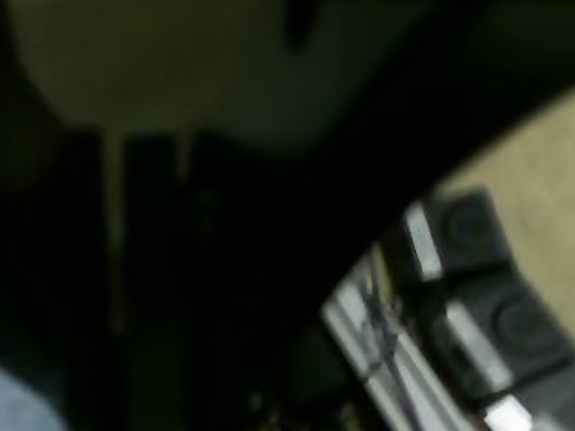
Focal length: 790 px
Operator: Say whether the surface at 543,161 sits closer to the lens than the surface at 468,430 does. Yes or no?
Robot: No
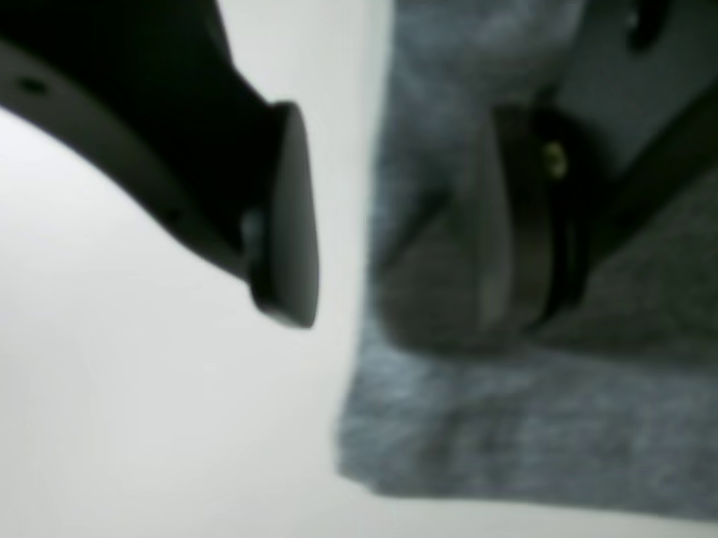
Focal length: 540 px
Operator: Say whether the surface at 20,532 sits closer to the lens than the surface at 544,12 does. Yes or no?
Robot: No
